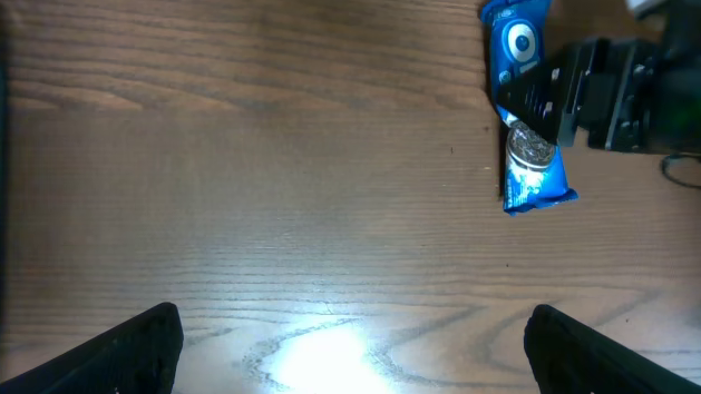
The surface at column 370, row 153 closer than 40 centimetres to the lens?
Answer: yep
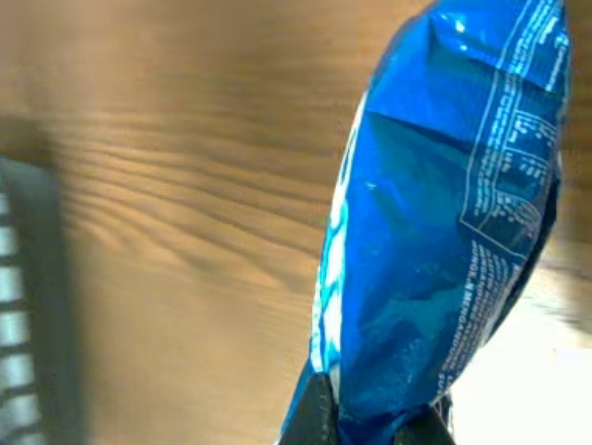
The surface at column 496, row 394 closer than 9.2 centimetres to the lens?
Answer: nope
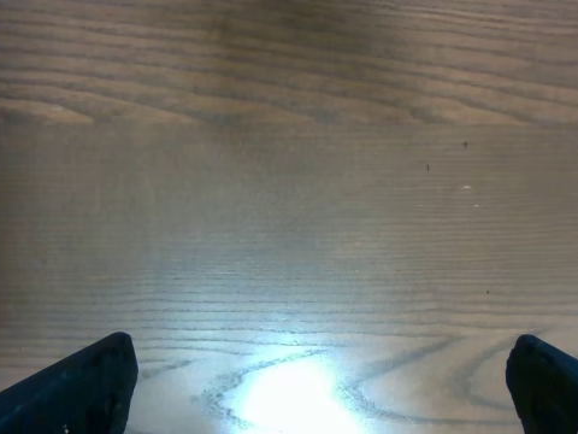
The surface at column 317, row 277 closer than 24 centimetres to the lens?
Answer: nope
